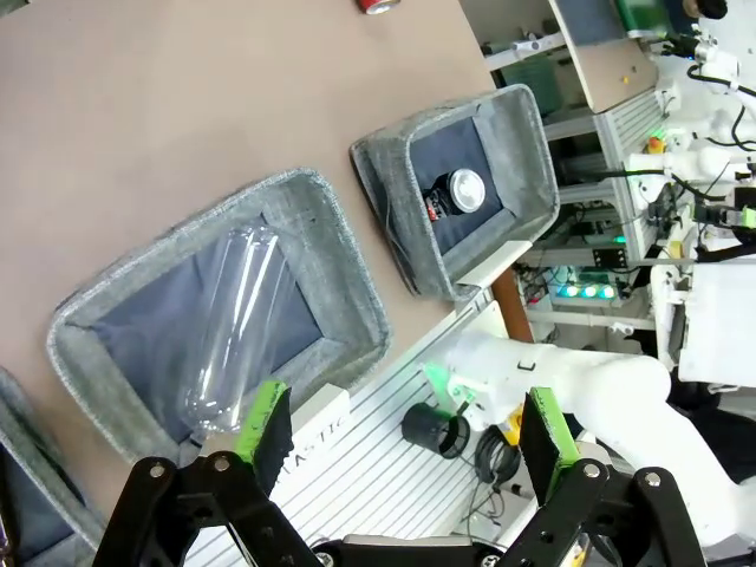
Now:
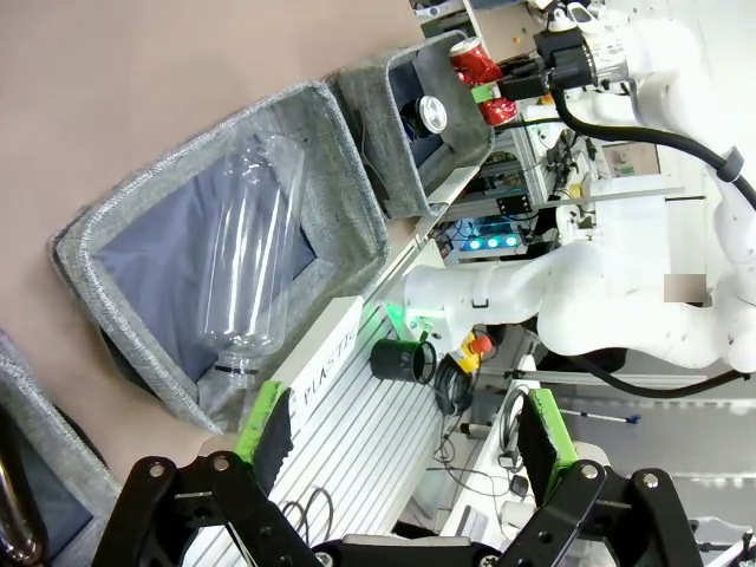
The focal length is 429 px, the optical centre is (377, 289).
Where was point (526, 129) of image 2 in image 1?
[627, 179]
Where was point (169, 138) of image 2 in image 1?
[171, 215]
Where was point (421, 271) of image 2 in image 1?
[474, 336]
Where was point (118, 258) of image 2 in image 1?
[113, 329]
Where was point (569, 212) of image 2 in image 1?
[666, 272]
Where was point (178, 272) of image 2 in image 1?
[170, 345]
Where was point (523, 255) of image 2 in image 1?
[618, 309]
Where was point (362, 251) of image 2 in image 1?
[367, 336]
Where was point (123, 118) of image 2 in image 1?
[125, 196]
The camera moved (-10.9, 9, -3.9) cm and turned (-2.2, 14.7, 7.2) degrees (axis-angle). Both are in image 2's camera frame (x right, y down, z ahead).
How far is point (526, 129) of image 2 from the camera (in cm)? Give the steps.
Match in image 1: (627, 179)
Lens distortion: too large to triangulate
Depth ≈ 159.2 cm
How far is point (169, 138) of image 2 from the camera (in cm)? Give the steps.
Match in image 1: (171, 215)
Lens distortion: too large to triangulate
Depth ≈ 36.4 cm
